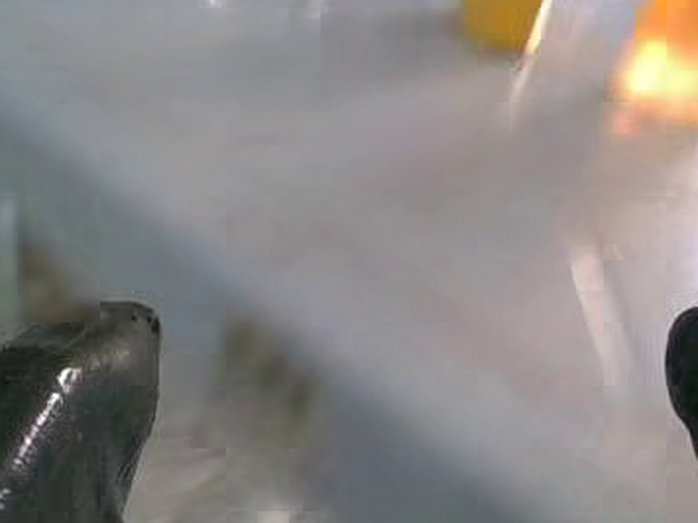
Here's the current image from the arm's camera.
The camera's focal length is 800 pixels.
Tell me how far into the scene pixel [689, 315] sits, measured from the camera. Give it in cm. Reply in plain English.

In this image, the depth of pixel [689, 315] is roughly 9.9 centimeters.

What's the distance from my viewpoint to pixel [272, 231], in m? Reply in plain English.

From the viewpoint of this photo, pixel [272, 231] is 0.182 meters away.

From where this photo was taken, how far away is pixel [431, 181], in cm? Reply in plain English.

The camera is separated from pixel [431, 181] by 21.9 centimeters.

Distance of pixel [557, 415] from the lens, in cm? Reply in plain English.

The estimated depth of pixel [557, 415] from the camera is 14.4 centimeters.

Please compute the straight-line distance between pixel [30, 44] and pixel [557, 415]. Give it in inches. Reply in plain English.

Between pixel [30, 44] and pixel [557, 415], the distance is 7.7 inches.

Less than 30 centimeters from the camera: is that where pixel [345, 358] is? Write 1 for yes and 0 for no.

1

